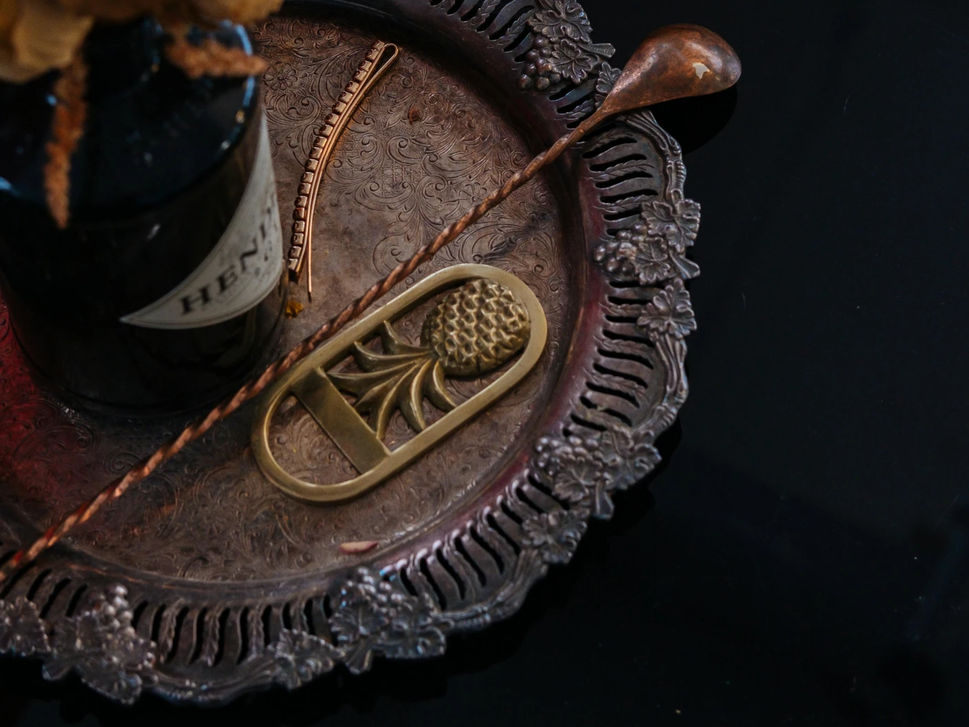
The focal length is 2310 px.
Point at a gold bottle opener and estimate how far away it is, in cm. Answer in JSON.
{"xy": [406, 376], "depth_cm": 73.6}
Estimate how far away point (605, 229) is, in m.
0.765
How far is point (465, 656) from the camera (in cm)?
71.9
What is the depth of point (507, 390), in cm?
73.9
